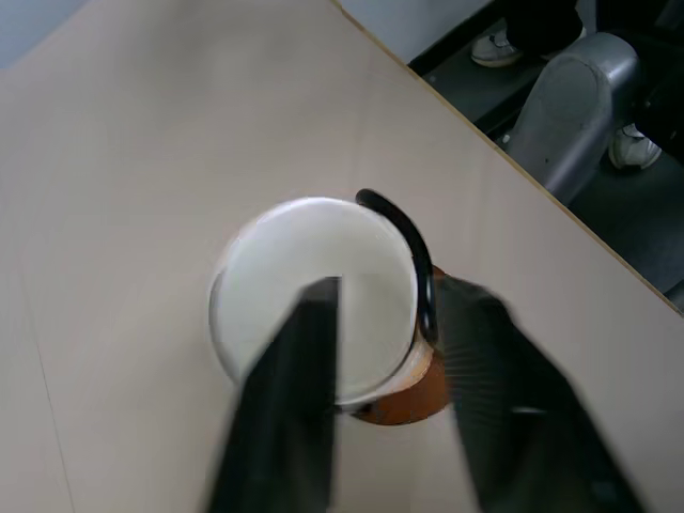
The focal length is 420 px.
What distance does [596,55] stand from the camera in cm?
35.8

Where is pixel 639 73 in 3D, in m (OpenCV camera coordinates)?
(0.254, -0.159, 0.355)

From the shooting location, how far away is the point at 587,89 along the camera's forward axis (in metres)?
0.37

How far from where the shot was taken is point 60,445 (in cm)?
32.9

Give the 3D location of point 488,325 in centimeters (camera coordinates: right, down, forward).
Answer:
(2.7, 1.2, 7.8)

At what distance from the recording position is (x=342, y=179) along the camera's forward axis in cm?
31.0

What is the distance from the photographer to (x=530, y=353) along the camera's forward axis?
74 mm

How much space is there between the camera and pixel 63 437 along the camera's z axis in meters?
0.33

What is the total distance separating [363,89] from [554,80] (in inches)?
7.59

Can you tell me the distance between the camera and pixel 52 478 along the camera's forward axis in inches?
12.68

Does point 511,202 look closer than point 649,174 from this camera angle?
Yes

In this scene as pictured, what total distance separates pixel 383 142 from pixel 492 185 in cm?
8.5

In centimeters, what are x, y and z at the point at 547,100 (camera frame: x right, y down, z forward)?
(19.7, -15.1, 40.0)

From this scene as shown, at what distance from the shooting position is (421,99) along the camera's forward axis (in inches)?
12.19

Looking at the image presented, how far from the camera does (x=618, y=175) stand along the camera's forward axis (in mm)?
925

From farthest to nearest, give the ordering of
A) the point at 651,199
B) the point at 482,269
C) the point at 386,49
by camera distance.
the point at 651,199
the point at 386,49
the point at 482,269

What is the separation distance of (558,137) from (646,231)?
0.65 meters

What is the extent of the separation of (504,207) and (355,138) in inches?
4.79

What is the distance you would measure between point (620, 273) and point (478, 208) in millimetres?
88

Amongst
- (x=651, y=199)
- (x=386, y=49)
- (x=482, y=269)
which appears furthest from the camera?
(x=651, y=199)

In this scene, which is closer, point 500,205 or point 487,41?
point 500,205

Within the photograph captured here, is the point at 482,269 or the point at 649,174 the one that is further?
the point at 649,174

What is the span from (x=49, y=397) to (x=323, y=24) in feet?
1.29
